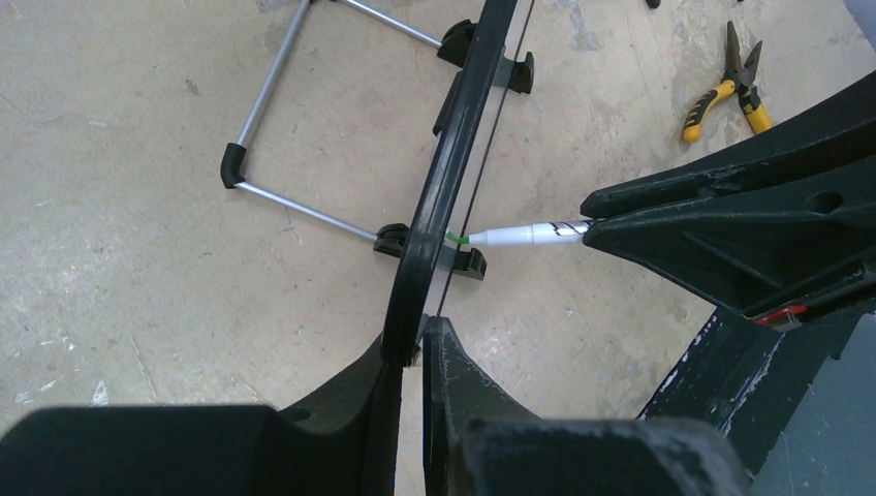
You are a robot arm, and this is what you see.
The gripper must shift which way to line up with the marker, left or right? right
Along the gripper's pointing direction, would the marker lie beyond a 3 centimetres advance? (Y/N) Y
